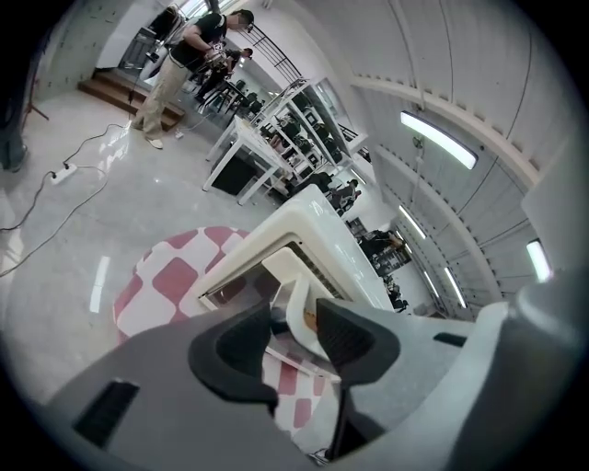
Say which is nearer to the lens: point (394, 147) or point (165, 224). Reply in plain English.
That would be point (165, 224).
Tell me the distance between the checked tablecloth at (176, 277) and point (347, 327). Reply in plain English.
It comes to 0.29m.
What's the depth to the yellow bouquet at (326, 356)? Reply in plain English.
I'd need a view that shows the yellow bouquet, and this one doesn't.
